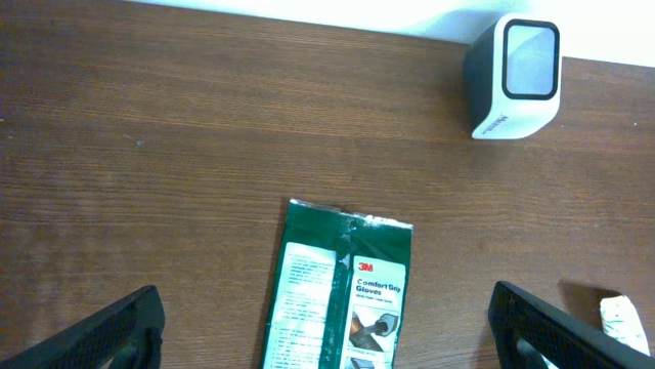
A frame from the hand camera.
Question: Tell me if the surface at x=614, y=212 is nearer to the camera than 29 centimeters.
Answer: No

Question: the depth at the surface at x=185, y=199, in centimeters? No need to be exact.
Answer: Roughly 33 centimeters

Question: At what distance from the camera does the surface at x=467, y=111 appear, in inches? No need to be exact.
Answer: Roughly 17 inches

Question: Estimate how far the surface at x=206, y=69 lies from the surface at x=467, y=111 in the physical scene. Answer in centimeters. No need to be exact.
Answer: Roughly 32 centimeters

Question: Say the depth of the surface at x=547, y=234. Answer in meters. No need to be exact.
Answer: Roughly 0.41 meters

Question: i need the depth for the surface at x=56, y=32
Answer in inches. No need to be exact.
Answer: Roughly 14 inches

